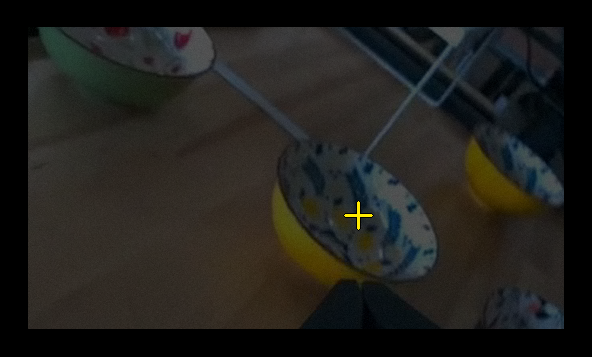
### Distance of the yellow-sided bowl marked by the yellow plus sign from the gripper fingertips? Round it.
27 centimetres.

